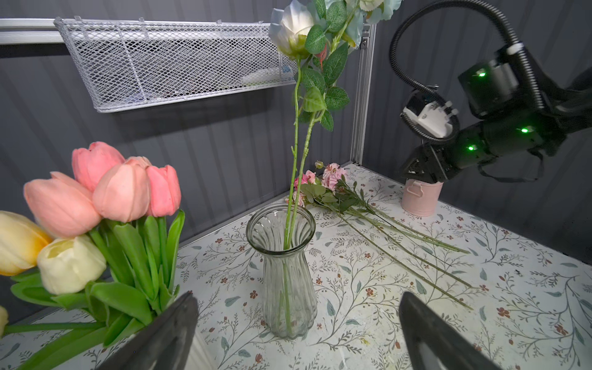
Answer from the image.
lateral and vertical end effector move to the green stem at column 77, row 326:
Left by 18.3cm and down by 8.9cm.
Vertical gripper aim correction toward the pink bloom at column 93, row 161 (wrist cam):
Up.
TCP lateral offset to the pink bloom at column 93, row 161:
Left by 15.7cm.
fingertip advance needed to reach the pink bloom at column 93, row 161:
8.9cm.
